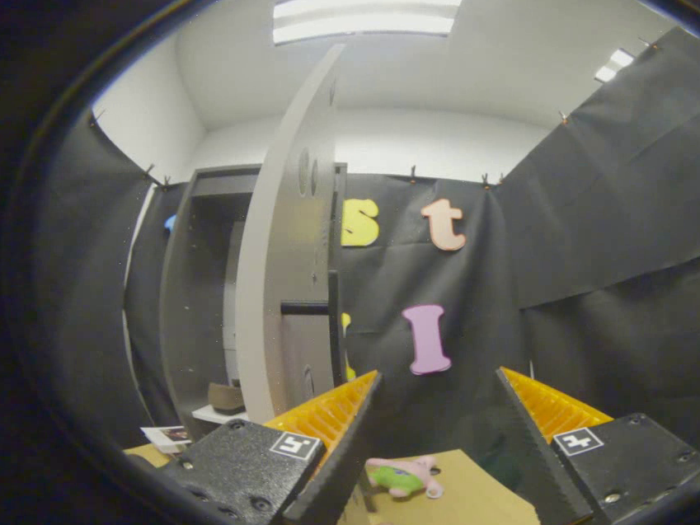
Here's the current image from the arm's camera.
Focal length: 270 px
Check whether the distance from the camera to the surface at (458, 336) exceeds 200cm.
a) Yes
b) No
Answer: b)
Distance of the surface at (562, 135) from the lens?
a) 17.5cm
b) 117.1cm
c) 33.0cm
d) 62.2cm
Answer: d)
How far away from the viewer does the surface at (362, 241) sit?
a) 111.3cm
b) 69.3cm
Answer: a)
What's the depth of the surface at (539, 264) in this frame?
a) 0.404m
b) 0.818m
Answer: b)
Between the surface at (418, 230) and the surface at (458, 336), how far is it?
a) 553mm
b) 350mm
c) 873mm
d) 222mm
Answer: a)
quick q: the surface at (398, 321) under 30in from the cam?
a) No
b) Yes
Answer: a)
